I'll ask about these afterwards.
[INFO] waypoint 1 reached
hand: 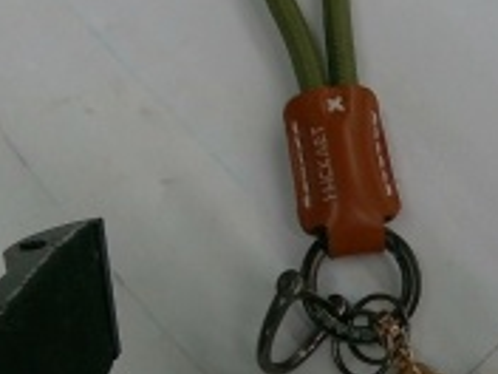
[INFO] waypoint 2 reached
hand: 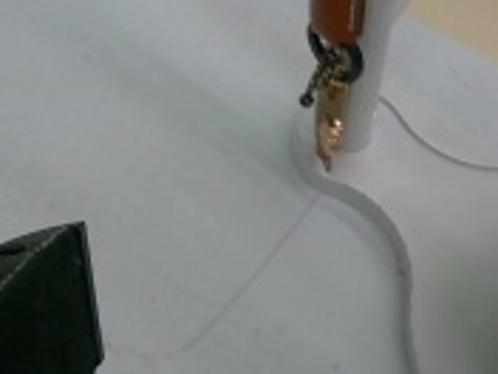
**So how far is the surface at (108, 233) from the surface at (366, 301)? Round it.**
0.12 m

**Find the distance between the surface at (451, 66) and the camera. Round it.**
0.34 m

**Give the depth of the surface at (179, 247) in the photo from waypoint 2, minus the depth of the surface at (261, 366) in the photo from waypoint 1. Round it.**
0.16 m

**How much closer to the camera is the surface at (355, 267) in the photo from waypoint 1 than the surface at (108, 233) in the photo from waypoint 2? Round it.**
0.16 m

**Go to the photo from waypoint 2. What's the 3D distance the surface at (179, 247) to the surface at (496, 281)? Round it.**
0.15 m

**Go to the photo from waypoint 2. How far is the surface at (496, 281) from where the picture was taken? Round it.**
0.26 m

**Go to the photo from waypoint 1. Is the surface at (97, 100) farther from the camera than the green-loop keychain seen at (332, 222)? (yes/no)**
Yes

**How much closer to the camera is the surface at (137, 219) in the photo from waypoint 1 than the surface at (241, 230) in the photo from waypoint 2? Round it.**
0.14 m

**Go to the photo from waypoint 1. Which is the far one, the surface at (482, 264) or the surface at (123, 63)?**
The surface at (123, 63)

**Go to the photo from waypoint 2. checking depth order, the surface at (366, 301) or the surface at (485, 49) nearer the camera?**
The surface at (366, 301)

